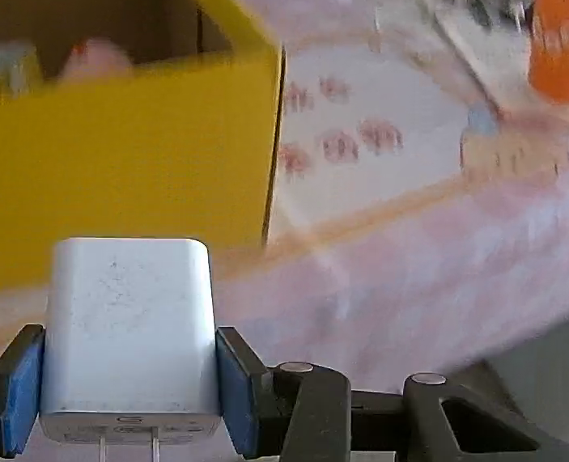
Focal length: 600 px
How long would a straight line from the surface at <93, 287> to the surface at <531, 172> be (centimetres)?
~36.1 cm
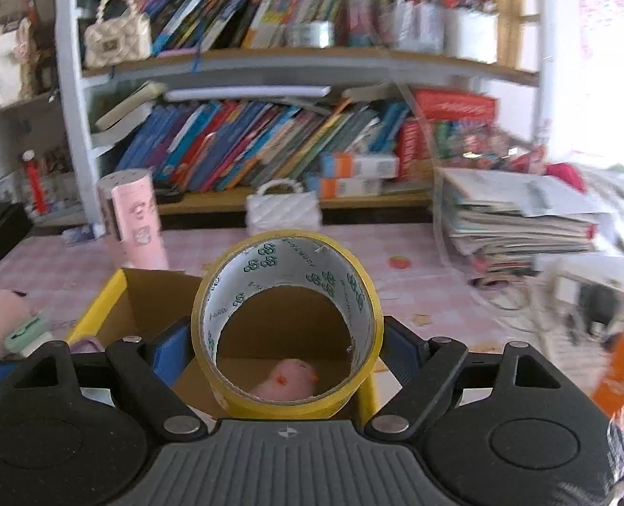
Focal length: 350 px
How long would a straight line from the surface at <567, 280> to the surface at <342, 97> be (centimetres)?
~53.2 cm
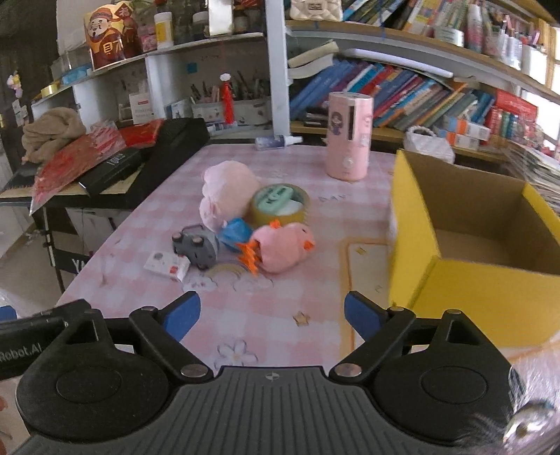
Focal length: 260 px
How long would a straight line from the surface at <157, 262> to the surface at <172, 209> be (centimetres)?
~15.2 cm
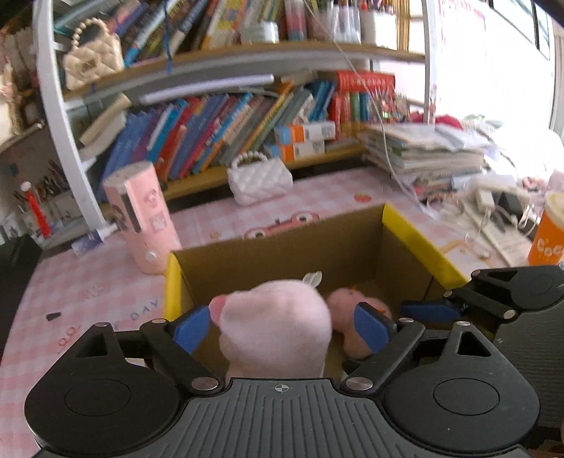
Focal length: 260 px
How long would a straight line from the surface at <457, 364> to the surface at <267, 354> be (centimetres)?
~10.7 cm
